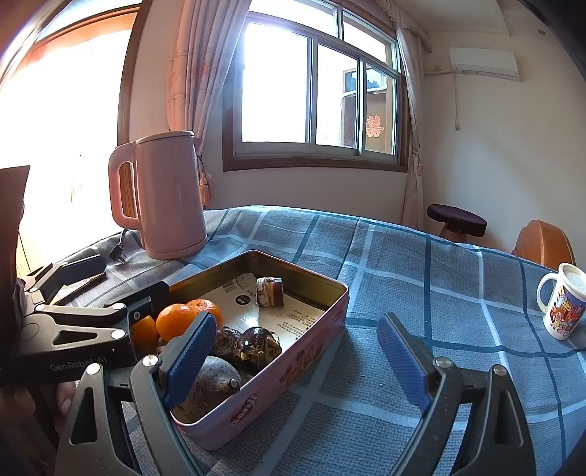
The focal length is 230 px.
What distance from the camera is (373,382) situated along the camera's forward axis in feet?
0.535

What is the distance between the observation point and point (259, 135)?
120.3cm

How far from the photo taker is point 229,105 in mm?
942

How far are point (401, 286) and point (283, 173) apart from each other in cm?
114.5

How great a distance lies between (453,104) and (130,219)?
9.062 feet

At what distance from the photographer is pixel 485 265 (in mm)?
275

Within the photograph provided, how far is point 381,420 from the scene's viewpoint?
12.9cm

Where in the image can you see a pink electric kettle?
(165, 194)

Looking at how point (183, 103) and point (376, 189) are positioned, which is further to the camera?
point (376, 189)

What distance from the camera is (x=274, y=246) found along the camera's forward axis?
1.263ft

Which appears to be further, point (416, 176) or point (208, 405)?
point (416, 176)

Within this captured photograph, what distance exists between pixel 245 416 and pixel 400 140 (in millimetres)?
2391

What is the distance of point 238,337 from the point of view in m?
0.181

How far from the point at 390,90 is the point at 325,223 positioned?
2.211m

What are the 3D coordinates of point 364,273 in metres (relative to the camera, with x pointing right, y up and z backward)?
(0.100, -0.031, -0.314)

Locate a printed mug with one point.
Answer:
[562,302]

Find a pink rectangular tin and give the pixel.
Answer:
(322, 330)

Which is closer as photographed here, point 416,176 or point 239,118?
point 239,118

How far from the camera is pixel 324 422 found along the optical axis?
0.133 m

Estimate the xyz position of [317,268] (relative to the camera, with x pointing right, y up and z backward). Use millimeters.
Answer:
(32, -24, -327)
